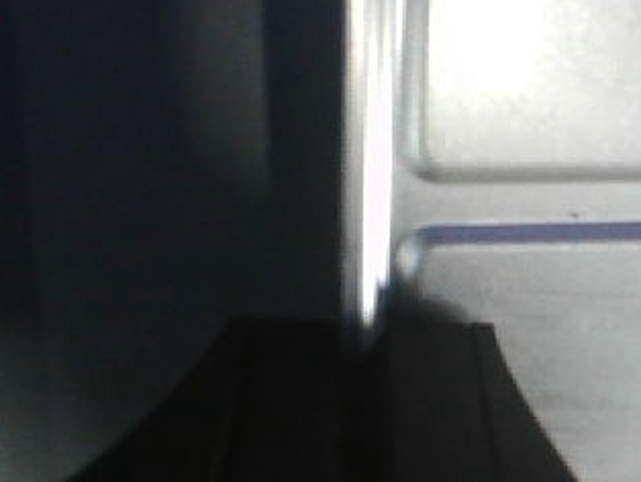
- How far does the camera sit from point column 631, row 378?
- Approx. 13.8 cm
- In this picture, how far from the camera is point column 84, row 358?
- Approx. 14.3 cm
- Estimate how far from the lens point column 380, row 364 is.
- Approx. 10.8 cm
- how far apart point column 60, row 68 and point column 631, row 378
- Approx. 8.7 cm
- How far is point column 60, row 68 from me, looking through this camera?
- Approx. 13.1 cm
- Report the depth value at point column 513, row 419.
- Approx. 9.8 cm
